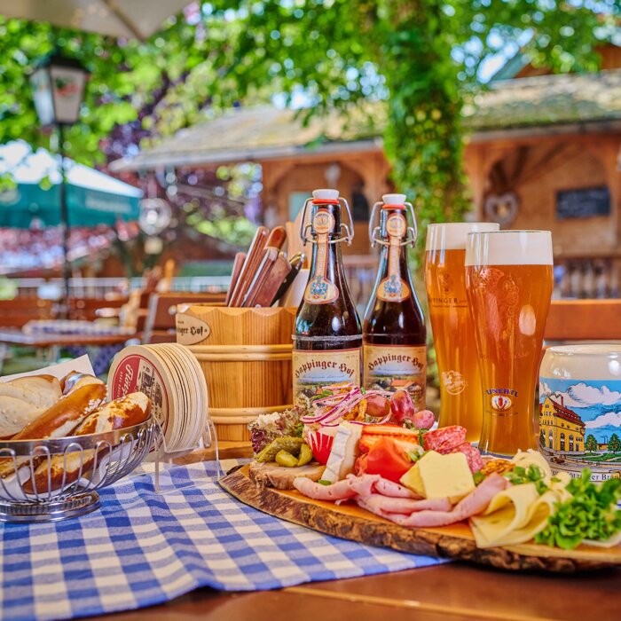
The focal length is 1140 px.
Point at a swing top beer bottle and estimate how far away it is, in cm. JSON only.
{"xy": [325, 307], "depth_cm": 122.2}
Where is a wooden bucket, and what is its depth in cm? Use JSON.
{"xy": [240, 361], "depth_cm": 130.4}
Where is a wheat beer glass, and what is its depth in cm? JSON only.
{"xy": [508, 328], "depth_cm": 113.2}
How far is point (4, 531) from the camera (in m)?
0.987
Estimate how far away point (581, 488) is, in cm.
91.5
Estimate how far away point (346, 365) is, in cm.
118.7
